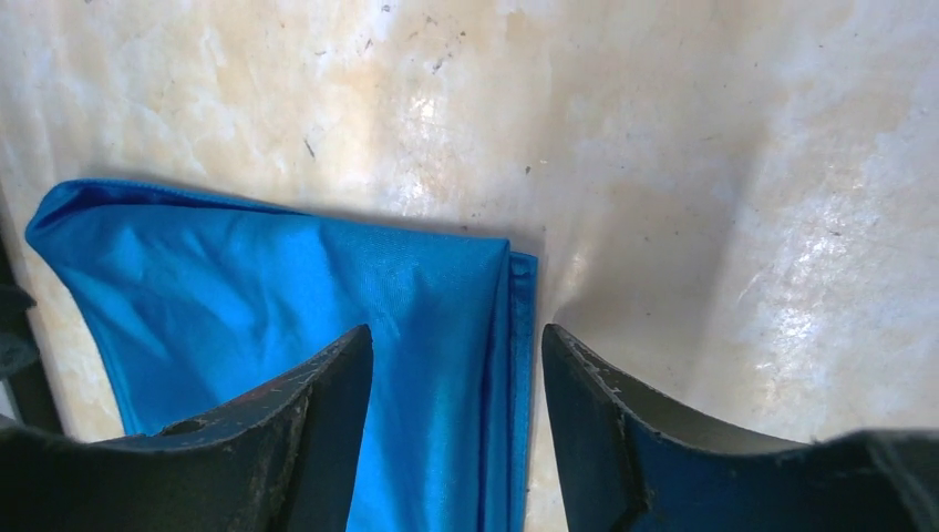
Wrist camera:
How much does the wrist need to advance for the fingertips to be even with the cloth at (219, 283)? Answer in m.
0.05 m along the approach axis.
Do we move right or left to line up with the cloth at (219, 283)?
From what I can see, left.
